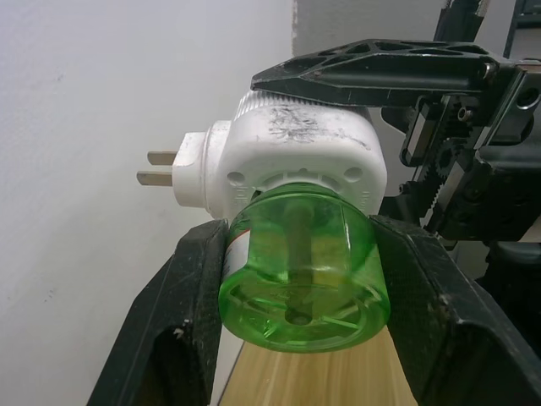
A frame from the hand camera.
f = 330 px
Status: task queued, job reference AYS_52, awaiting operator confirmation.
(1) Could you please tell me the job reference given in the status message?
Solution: The job reference is AYS_52.
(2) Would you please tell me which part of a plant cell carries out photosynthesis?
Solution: Photosynthesis takes place in the chloroplasts.
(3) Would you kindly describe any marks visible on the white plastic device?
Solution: It has dark grey scuff marks on its surface.
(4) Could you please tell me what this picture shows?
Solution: A black gripper is holding a white plug-in device with a green translucent bottle attached, in front of a pale wall.
(5) What's the length of the vector from the green translucent liquid bottle @ column 303, row 271 to the mosquito repellent heater @ column 297, row 145? Answer in mm. Digits only.
Solution: 33
(6) Which lies at the greater depth: the spot at pixel column 104, row 31 or the spot at pixel column 295, row 150?
Solution: spot at pixel column 104, row 31
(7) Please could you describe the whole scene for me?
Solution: Black gripper parts surround a white plug-in device with two metal prongs pointing left and a see-through green bottle attached below. Behind it is a plain, light-coloured wall, and a wood-toned surface can be seen at the bottom. More black mechanical parts appear on the right.
